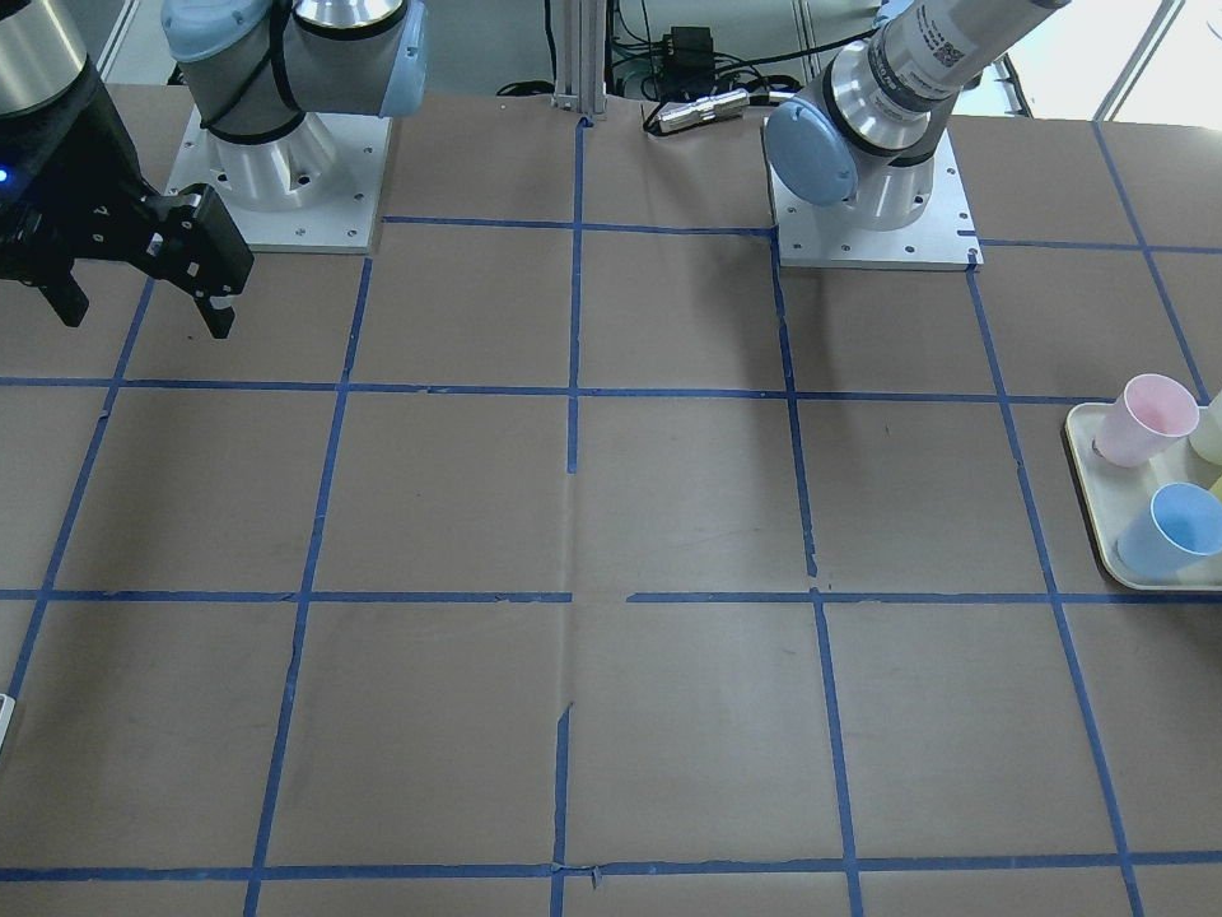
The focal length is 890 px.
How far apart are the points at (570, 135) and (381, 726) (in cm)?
77.6
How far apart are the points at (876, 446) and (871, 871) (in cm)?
42.1
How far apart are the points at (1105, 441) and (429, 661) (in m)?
0.726
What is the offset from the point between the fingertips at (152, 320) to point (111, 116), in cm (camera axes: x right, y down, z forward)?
4.5, -8.1, -11.8
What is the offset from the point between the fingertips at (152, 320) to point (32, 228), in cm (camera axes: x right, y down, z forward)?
3.9, -1.3, -16.6
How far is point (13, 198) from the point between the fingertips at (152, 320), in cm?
18.0
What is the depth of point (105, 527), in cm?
86.7
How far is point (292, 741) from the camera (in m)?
0.771
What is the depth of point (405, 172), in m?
1.126
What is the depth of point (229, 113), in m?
0.960
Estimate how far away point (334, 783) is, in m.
0.759
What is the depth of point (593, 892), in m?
0.725
